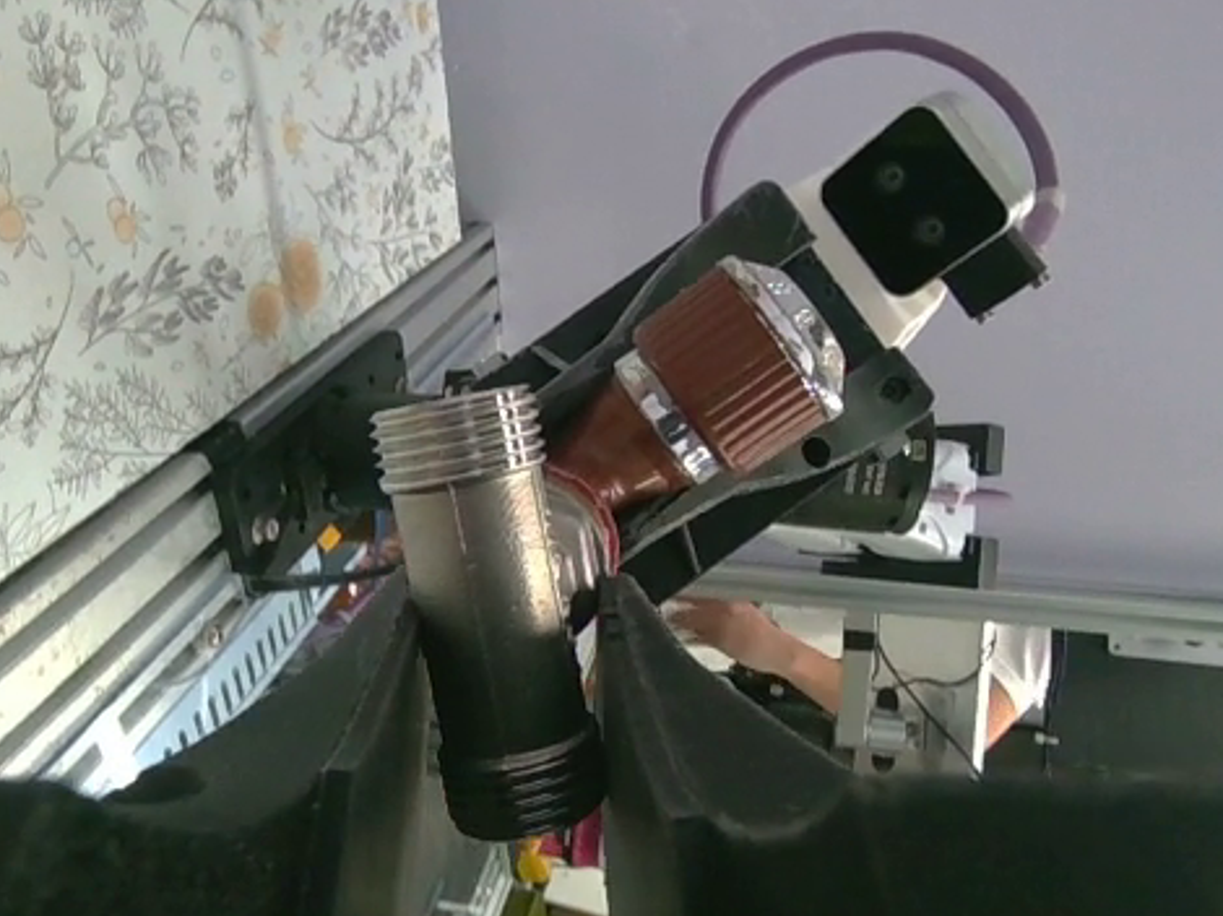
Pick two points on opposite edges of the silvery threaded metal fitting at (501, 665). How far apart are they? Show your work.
Physical span ≈ 5.2 cm
Edge pixels: (451, 399), (533, 834)
Span in the image = √((533 − 451)² + (834 − 399)²) = 443 px
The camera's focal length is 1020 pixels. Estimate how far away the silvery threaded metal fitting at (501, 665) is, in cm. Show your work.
Distance = focal length × physical span ÷ span in the image = 1020 × 5.2 ÷ 443 = 12.0 cm
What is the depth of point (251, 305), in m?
0.474
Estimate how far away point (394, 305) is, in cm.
62.7
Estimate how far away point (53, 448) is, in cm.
35.5
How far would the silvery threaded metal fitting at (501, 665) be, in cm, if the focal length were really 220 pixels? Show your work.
Distance = focal length × physical span ÷ span in the image = 220 × 5.2 ÷ 443 = 2.6 cm
